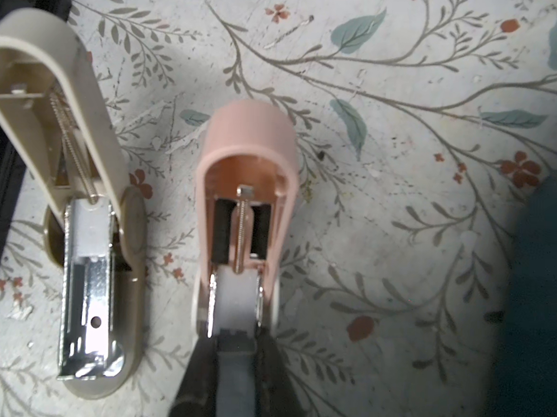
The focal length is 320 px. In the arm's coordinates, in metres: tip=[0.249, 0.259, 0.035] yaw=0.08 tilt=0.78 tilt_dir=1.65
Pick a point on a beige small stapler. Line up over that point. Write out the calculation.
Beige small stapler: pixel (33, 76)
Spot straight below the gripper: (234, 340)
Error right in the image ~ -0.047 m
Error up in the image ~ 0.062 m
Image right, in the arm's axes = (cos(yaw), sin(yaw)) = (cos(0.08), sin(0.08)) = (0.997, 0.080)
Image up, in the arm's axes = (-sin(yaw), cos(yaw)) = (-0.080, 0.997)
Move = error right * image right + error up * image up = -0.047 * (0.997, 0.080) + 0.062 * (-0.080, 0.997) = (-0.052, 0.058) m
Goal = tip + move = (0.249, 0.259) + (-0.052, 0.058) = (0.197, 0.317) m
Distance to move = sqrt((-0.052)**2 + 0.058**2) = 0.078 m
Lined up to begin with (within 0.02 m)? 0.078 >= 0.02, so no
